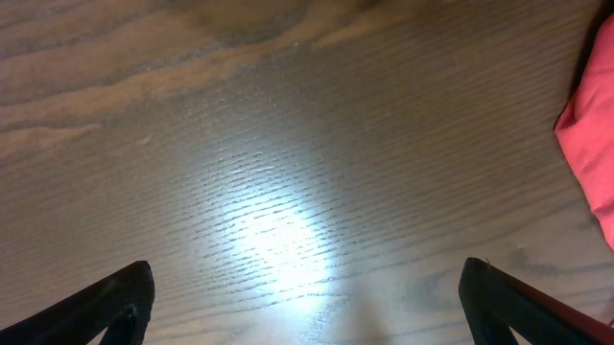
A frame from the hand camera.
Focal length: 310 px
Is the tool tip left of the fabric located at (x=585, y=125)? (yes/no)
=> yes
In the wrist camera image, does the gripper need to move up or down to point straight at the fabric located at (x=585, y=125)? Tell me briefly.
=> It has to go up to point at the fabric located at (x=585, y=125).
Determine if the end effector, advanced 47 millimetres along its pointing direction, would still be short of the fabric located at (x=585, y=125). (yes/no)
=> yes
